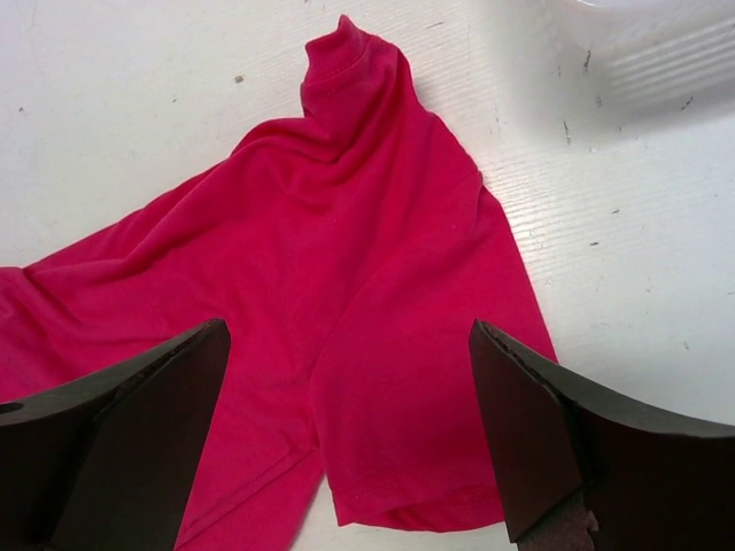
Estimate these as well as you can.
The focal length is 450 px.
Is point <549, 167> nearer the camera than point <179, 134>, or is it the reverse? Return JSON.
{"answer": "point <549, 167>"}
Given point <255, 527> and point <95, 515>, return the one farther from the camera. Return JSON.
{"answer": "point <255, 527>"}
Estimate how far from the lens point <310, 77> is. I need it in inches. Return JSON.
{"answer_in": 9.5}
